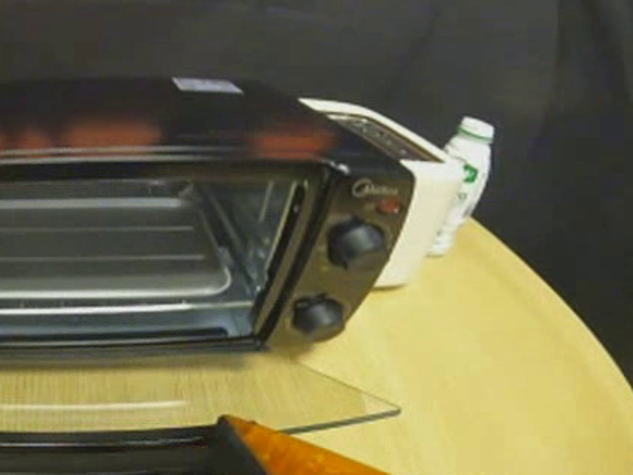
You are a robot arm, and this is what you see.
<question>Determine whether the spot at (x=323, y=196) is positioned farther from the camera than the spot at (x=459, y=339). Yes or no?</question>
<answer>No.</answer>
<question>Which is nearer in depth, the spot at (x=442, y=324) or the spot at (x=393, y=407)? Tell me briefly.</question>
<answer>The spot at (x=393, y=407) is closer to the camera.</answer>
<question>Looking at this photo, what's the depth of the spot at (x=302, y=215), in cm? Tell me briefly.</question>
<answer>28.3 centimeters.</answer>
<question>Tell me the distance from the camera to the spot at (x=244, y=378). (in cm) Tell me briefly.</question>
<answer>About 34.4 centimeters.</answer>
